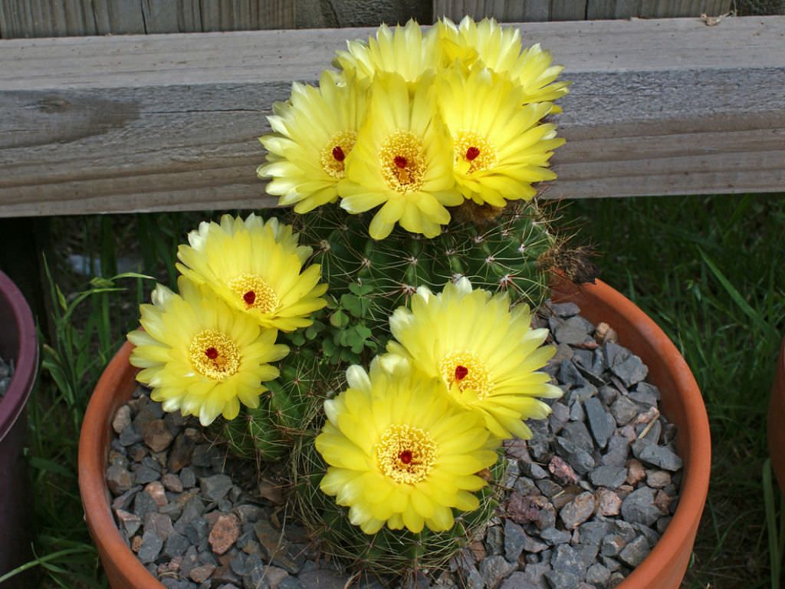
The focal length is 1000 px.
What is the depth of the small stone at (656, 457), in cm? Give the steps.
Endpoints: (632, 448), (681, 462)
True size ≈ 2.7 cm
Apparent size = sqrt((681 - 632)^2 + (462 - 448)^2) = 51 px
Depth = focal length * true size / apparent size = 1000 * 2.7 / 51 = 52.9 cm
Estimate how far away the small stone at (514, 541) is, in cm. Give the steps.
Endpoints: (511, 520), (511, 562)
True size ≈ 2.0 cm
Apparent size = 562 - 520 = 42 px
Depth = focal length * true size / apparent size = 1000 * 2.0 / 42 = 47.6 cm
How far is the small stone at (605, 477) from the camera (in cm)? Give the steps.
Endpoints: (589, 475), (626, 478)
True size ≈ 2.0 cm
Apparent size = sqrt((626 - 589)^2 + (478 - 475)^2) = 37 px
Depth = focal length * true size / apparent size = 1000 * 2.0 / 37 = 54.1 cm
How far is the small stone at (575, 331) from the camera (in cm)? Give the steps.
Endpoints: (553, 330), (590, 330)
True size ≈ 2.1 cm
Apparent size = 590 - 553 = 37 px
Depth = focal length * true size / apparent size = 1000 * 2.1 / 37 = 56.8 cm
